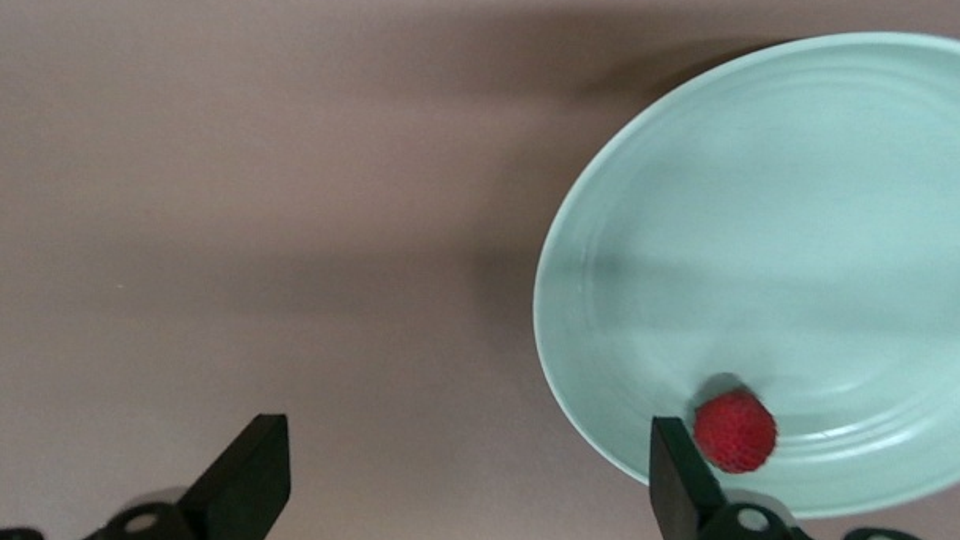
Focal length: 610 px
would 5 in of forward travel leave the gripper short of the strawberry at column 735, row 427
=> No
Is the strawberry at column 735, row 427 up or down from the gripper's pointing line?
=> down
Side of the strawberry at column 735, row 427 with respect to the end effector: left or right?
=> right
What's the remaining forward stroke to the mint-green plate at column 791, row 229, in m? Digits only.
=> 0.064
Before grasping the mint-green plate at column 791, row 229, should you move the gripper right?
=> Yes
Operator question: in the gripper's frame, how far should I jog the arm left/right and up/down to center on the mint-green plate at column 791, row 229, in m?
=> 0.113 to the right and 0.045 up
